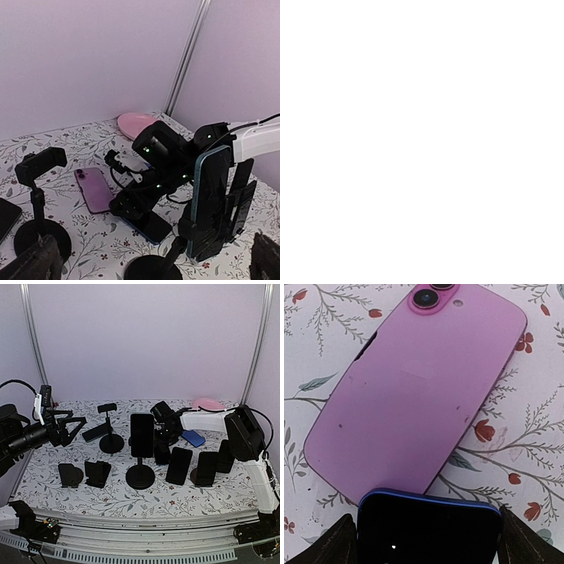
(1) how far till the fingertips are even with the held phone located at (156, 226)
Use a full sentence.
Solution: The gripper's remaining advance to be level with the held phone located at (156, 226) is 28.8 centimetres.
